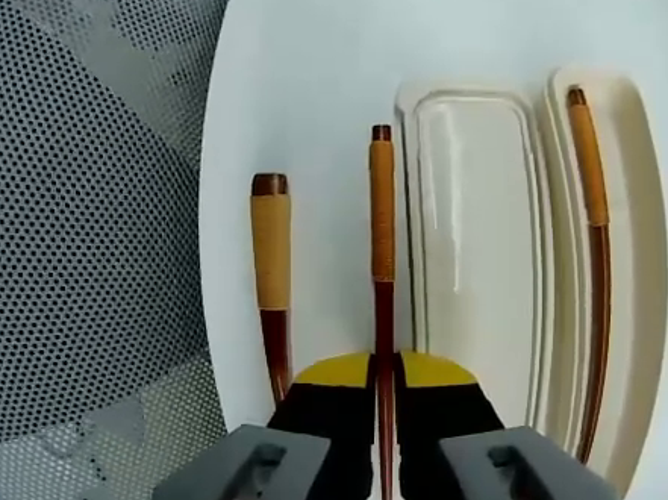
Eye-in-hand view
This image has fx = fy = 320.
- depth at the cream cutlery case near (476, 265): 120 mm
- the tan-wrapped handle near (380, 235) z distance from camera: 123 mm
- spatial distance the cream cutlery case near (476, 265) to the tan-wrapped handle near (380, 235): 41 mm
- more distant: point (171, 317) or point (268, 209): point (171, 317)
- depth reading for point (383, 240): 123 mm
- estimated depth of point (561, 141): 103 mm
